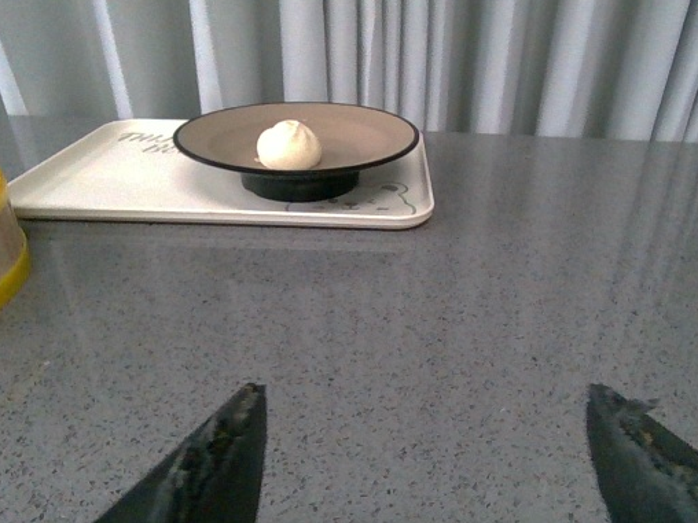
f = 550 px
Q1. How far does the camera sit from the grey table near 550,284?
1) 0.38 metres
2) 0.73 metres
A1. 1) 0.38 metres

Q2. How far does the camera sit from the plate near 371,135?
1) 0.57 metres
2) 1.17 metres
A2. 1) 0.57 metres

Q3. How far does the camera sit from the bun near 290,143?
1) 0.31 metres
2) 0.49 metres
A3. 2) 0.49 metres

Q4. How far does the camera sit from the tray near 96,166?
1) 0.28 metres
2) 0.60 metres
3) 0.06 metres
4) 0.14 metres
A4. 2) 0.60 metres

Q5. How far does the camera sit from the point at 239,144?
1) 0.20 metres
2) 0.12 metres
3) 0.33 metres
4) 0.55 metres
A5. 4) 0.55 metres

Q6. How far does the camera sit from the point at 510,424?
1) 0.49 metres
2) 0.26 metres
3) 0.14 metres
4) 0.08 metres
A6. 2) 0.26 metres

Q7. I want to know how far the point at 371,286 is from the camera.
1) 0.79 metres
2) 0.38 metres
3) 1.66 metres
4) 3.48 metres
A7. 2) 0.38 metres

Q8. Can you measure the point at 18,159 to the point at 532,183?
1) 0.56 metres
2) 0.83 metres
3) 1.23 metres
4) 0.38 metres
A8. 1) 0.56 metres

